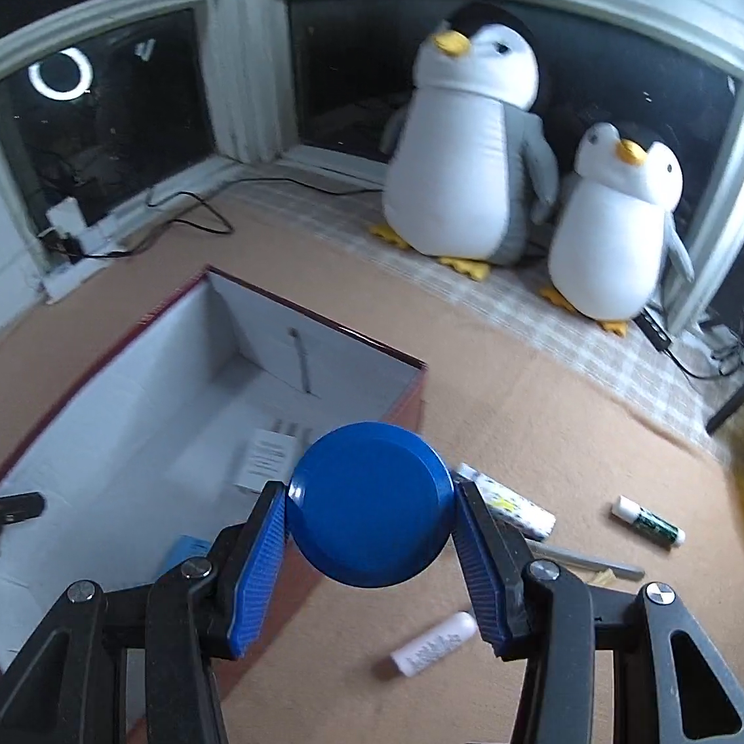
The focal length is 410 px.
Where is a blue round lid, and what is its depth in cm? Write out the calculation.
Pixel: (368, 495)
Endpoints: (370, 422), (370, 587)
Size in pixels = 587 - 422 = 165 px
Actual size ~ 4.8 cm
Depth = focal length * actual size / size in pixels = 410 * 4.8 / 165 = 11.9 cm
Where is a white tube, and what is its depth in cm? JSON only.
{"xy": [456, 631], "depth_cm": 21.2}
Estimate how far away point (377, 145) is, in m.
0.561
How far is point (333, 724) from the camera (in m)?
0.189
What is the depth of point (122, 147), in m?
0.468
